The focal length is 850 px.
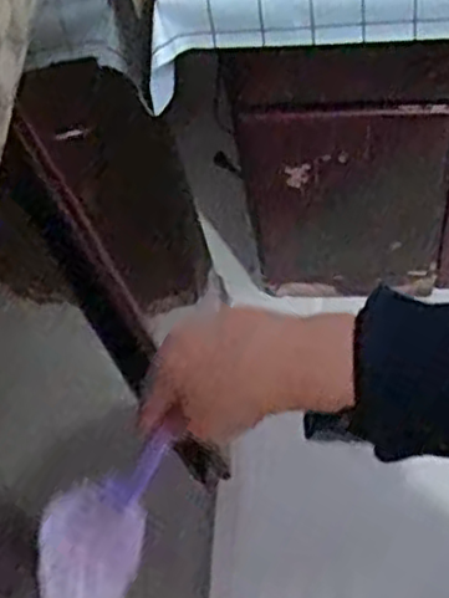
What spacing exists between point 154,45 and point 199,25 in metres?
0.060

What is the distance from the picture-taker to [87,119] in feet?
4.260

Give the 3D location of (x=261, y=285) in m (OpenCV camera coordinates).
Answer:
(0.077, -0.030, 1.702)

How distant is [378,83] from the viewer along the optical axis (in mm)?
1100

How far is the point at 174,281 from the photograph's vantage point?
4.980 feet

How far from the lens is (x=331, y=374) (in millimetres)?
455

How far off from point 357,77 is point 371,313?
69.7cm

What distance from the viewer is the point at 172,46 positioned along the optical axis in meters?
1.005

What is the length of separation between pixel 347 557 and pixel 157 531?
1.054 feet

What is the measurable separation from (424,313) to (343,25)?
2.017ft

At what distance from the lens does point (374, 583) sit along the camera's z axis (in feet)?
4.715

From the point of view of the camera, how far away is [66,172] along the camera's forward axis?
4.523ft

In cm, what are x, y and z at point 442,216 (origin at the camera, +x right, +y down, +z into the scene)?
(38.8, -14.7, 147.5)

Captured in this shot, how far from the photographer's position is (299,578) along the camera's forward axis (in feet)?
4.695

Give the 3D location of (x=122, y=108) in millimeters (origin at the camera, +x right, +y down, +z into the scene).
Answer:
(-153, -290, 1274)

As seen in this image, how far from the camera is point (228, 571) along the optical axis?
4.654 ft

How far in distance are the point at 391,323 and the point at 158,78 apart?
66.6 cm

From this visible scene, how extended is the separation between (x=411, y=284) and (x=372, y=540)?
499mm
